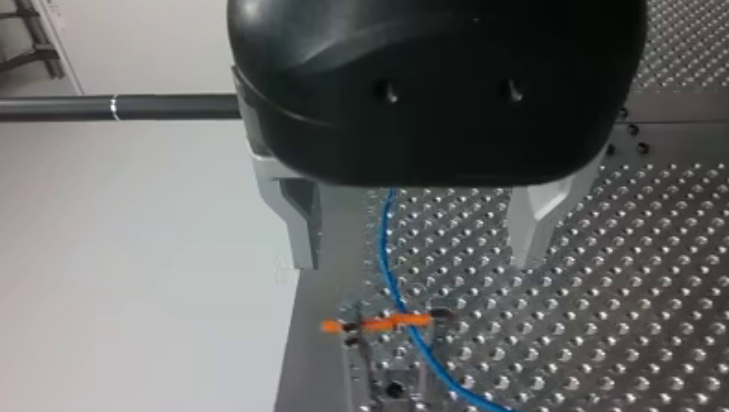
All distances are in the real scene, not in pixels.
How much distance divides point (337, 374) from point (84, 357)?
1027mm

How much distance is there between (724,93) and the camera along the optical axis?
56.0cm

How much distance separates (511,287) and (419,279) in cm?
6.4

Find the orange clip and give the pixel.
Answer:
[380,324]

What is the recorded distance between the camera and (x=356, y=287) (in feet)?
1.288

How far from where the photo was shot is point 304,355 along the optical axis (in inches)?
13.82

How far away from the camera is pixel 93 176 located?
5.536ft

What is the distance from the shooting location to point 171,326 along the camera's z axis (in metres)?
1.215

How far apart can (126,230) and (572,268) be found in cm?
133.4

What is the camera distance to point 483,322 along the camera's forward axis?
14.26 inches

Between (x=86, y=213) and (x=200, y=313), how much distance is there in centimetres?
55.0

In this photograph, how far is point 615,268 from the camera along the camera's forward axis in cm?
39.3

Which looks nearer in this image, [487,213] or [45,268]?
[487,213]

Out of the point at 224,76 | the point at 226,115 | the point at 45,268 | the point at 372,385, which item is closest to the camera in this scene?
the point at 372,385

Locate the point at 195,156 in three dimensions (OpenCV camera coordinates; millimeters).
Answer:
(-513, -151, 1726)

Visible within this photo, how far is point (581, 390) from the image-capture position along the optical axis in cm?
32.1

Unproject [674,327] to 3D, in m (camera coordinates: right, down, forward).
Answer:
(0.196, 0.077, 0.350)

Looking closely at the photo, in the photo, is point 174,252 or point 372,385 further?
point 174,252
